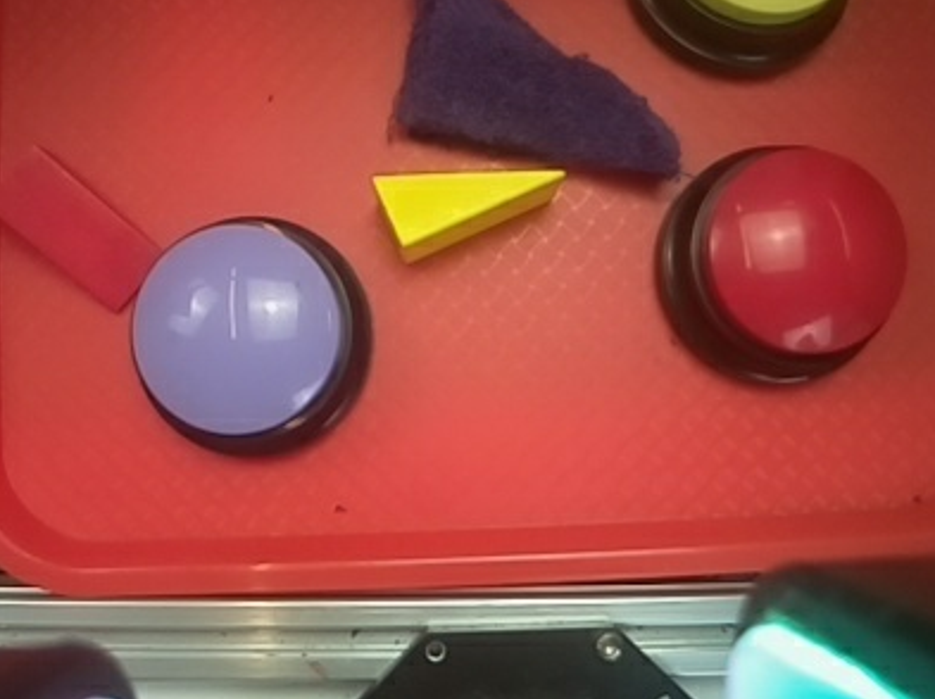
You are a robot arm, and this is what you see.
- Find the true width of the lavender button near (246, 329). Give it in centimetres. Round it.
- 7 centimetres
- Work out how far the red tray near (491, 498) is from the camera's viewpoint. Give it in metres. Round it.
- 0.29 metres
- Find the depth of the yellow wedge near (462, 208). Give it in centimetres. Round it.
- 26 centimetres
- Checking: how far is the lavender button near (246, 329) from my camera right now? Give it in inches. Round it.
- 10 inches
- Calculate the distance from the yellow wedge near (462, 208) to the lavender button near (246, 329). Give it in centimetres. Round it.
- 8 centimetres
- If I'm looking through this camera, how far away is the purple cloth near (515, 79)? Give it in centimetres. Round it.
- 28 centimetres
